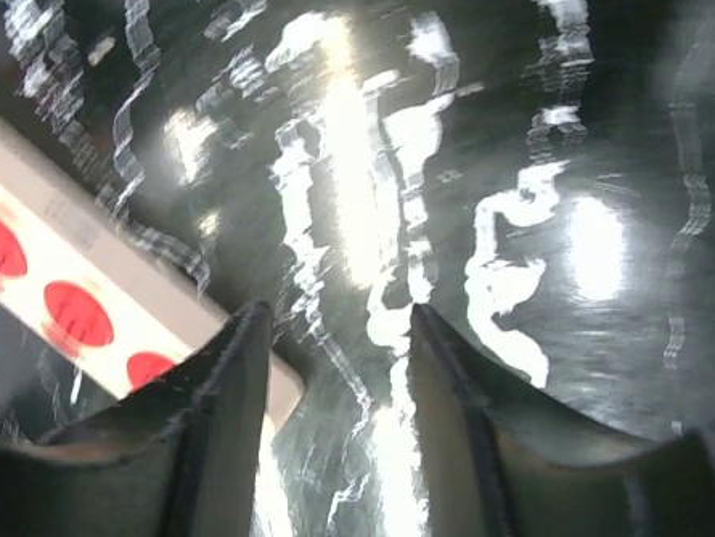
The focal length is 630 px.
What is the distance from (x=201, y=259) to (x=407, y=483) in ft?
0.433

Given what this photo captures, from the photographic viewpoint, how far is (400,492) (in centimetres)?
28.5

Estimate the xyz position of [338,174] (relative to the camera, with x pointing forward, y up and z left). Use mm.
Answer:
(221, 33, 7)

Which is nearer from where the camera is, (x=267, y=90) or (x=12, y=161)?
(x=267, y=90)

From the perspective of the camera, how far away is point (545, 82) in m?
0.184

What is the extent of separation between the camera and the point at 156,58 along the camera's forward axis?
223mm

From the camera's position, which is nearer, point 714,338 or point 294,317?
point 714,338

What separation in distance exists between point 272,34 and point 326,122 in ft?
0.112

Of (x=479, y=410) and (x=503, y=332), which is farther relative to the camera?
(x=503, y=332)

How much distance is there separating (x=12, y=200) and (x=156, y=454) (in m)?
0.213

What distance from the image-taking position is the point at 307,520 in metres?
0.317

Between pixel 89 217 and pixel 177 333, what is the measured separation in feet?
0.202

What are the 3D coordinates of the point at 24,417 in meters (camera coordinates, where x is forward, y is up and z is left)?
(0.359, -0.085, 0.191)

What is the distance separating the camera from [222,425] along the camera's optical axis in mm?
95

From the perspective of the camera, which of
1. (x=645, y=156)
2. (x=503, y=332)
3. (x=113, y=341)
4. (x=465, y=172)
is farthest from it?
(x=113, y=341)

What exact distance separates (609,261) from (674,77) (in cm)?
6.0

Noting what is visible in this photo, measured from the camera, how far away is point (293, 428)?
0.947 feet

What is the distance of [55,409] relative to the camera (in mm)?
346

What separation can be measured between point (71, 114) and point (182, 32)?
0.066 meters

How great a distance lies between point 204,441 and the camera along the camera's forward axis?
84mm

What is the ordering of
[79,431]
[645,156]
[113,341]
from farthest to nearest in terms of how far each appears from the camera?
[113,341]
[645,156]
[79,431]

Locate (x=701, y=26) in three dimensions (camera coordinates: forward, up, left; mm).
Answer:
(165, 64, -92)

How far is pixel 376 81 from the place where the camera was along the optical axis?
20.1cm
